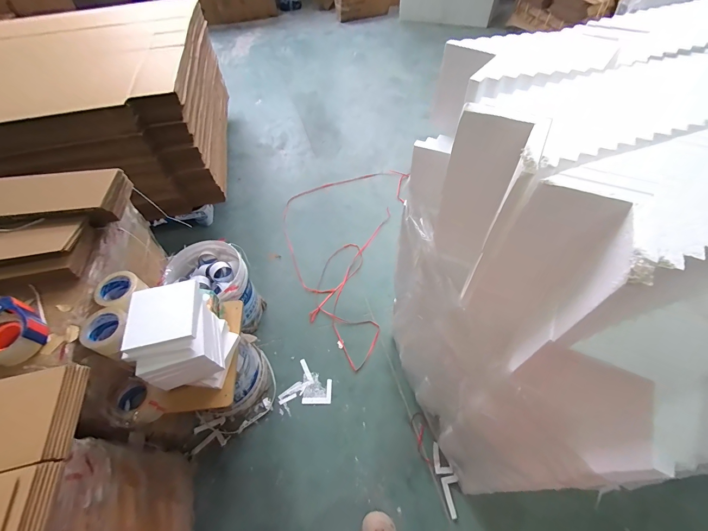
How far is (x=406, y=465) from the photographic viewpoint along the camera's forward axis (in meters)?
1.22

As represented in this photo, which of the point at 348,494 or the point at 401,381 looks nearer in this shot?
the point at 348,494

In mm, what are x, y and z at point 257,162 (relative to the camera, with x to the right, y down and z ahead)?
(-680, -730, 2259)

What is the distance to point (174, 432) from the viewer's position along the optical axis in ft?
4.06

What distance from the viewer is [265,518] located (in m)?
1.14

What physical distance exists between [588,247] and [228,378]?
991mm

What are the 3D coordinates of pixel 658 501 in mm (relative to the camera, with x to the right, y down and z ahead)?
(1109, 860, 1164)

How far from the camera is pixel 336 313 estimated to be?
1.59 metres

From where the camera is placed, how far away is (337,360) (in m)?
1.47

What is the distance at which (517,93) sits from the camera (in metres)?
0.47

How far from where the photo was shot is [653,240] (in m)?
0.31

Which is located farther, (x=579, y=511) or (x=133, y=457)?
(x=579, y=511)

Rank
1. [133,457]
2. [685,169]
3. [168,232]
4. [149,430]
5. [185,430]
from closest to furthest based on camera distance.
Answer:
[685,169], [133,457], [149,430], [185,430], [168,232]

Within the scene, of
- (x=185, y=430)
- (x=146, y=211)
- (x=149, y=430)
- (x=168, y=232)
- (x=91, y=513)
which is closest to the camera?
(x=91, y=513)

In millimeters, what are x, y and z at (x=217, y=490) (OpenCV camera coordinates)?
(-511, 842, 1197)

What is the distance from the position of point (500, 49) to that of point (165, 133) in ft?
4.58

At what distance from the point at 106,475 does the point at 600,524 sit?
1.61 metres

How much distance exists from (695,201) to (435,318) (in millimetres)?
454

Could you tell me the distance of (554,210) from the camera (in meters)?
0.38

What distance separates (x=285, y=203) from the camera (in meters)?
2.09

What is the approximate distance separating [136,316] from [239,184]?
1504mm

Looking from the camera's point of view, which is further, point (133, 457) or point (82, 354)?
point (133, 457)

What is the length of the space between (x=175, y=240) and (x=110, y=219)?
3.284ft
